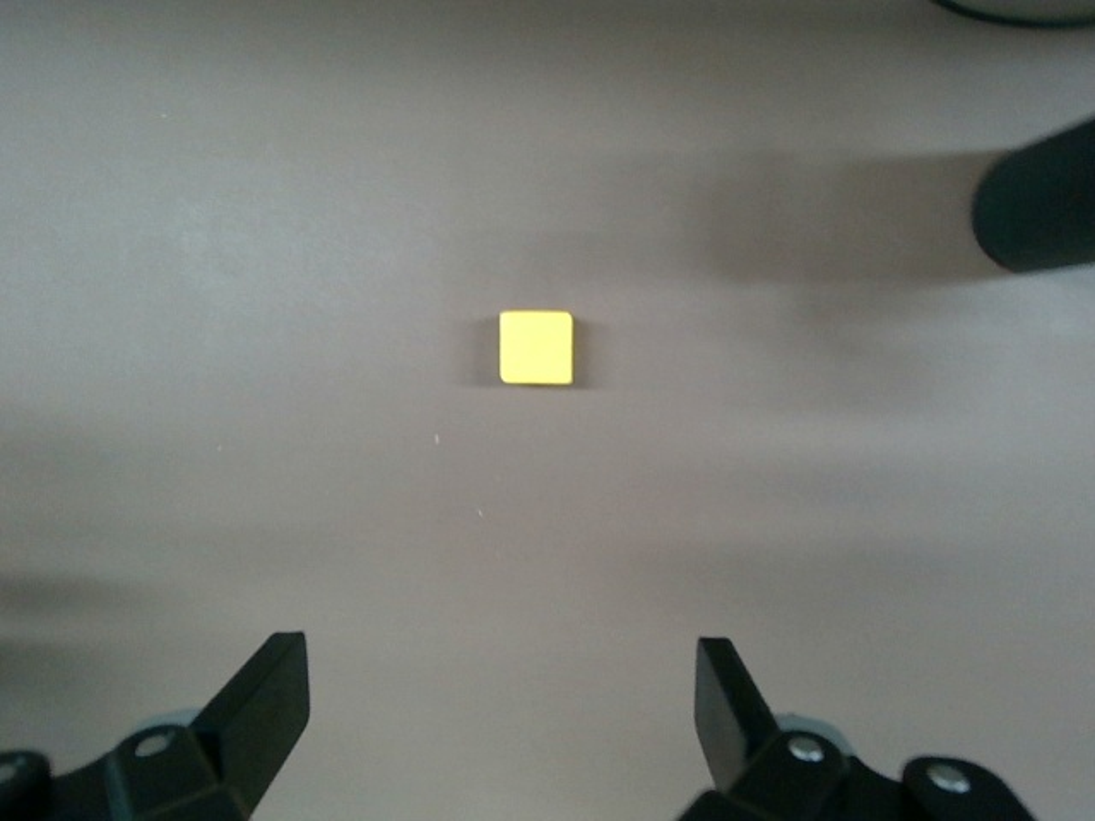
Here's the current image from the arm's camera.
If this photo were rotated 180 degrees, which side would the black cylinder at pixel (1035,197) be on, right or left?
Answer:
left
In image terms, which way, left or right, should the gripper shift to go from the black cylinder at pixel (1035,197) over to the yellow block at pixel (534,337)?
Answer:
left
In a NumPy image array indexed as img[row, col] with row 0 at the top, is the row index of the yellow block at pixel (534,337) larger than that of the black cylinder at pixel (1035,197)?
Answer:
yes
